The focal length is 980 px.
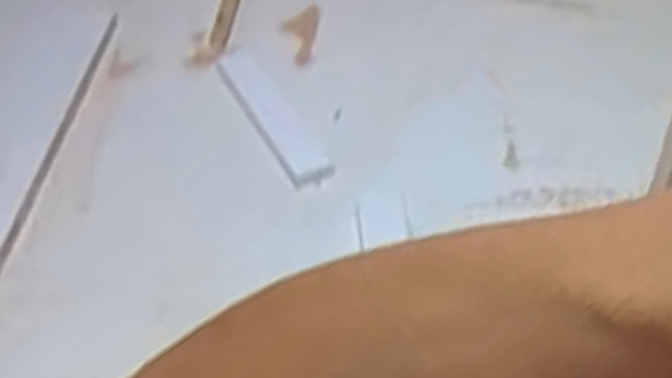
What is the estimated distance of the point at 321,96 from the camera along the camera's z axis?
1.02 m

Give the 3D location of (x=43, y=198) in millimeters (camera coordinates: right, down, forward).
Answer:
(-280, 10, 926)

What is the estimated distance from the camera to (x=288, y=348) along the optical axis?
0.976ft

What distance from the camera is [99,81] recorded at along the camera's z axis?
1024 millimetres

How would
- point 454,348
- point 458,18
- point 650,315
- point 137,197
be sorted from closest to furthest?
1. point 650,315
2. point 454,348
3. point 137,197
4. point 458,18

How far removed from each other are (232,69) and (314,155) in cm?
14.5

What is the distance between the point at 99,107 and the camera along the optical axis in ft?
3.29

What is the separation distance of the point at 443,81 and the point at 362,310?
0.74 meters

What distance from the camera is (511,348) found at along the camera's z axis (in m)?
0.27

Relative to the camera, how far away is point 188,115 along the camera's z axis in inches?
39.57

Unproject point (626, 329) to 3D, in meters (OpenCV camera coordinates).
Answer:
(0.073, 0.035, 0.255)

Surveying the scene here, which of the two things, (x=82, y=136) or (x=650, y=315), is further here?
(x=82, y=136)

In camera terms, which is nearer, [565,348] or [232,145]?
[565,348]

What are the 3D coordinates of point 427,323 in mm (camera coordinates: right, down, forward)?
(25, 38, 283)

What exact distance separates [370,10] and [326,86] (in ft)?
0.40

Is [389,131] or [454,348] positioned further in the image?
[389,131]

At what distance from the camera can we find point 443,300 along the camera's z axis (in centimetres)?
28.4

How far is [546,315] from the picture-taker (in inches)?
10.59

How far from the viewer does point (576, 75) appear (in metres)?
0.99

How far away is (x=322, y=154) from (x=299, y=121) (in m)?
0.04

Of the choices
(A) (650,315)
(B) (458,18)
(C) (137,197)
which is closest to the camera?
(A) (650,315)

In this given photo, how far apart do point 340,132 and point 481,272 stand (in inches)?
28.36

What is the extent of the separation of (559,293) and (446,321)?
0.107ft
